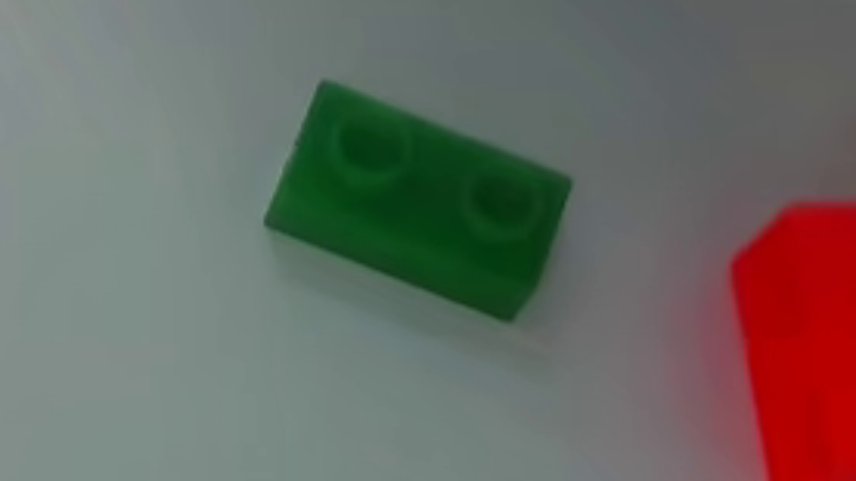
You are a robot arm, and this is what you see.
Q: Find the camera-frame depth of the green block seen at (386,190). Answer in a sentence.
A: The range from the camera to the green block seen at (386,190) is 0.211 m.
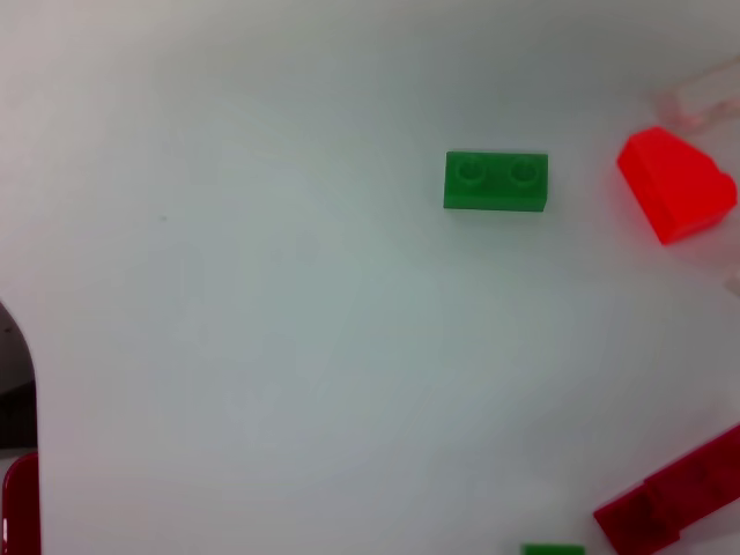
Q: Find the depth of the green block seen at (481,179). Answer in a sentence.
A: The range from the camera to the green block seen at (481,179) is 0.214 m.
